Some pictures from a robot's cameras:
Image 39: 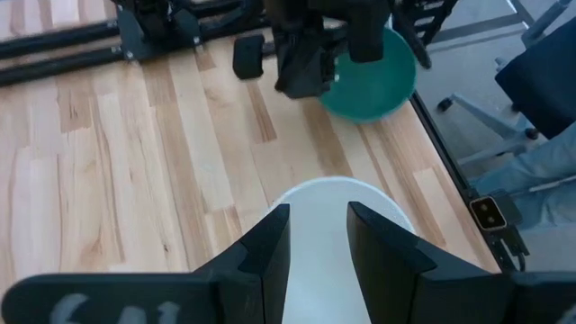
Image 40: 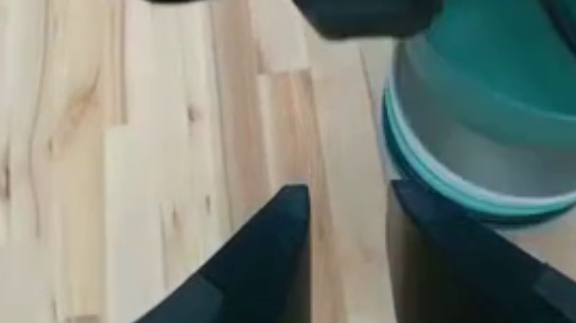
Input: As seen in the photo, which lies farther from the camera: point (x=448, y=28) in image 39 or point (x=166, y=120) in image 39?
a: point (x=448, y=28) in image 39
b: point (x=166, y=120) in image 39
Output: a
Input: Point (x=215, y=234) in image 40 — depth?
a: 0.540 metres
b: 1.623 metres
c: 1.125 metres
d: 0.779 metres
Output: a
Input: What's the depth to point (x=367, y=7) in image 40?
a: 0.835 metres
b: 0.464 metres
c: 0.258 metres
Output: c
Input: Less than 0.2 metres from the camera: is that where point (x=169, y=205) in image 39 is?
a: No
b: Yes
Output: a
